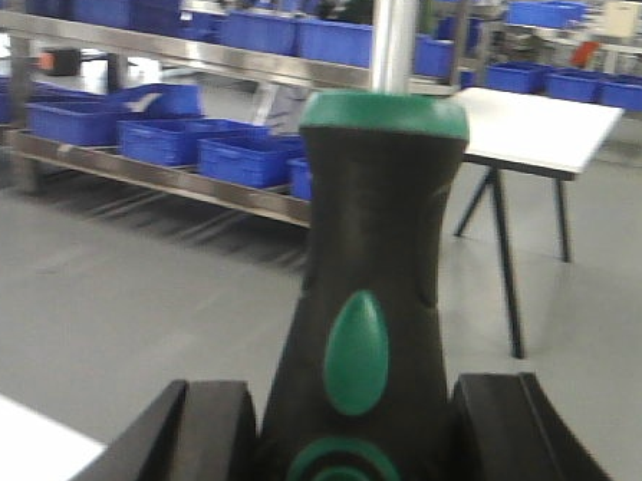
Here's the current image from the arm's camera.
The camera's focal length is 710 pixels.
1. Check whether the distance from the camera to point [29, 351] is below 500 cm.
Yes.
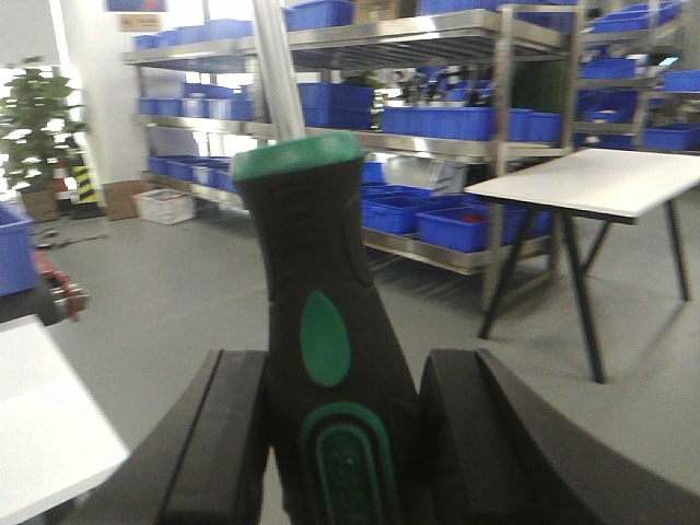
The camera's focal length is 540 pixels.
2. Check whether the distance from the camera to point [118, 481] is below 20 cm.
Yes.
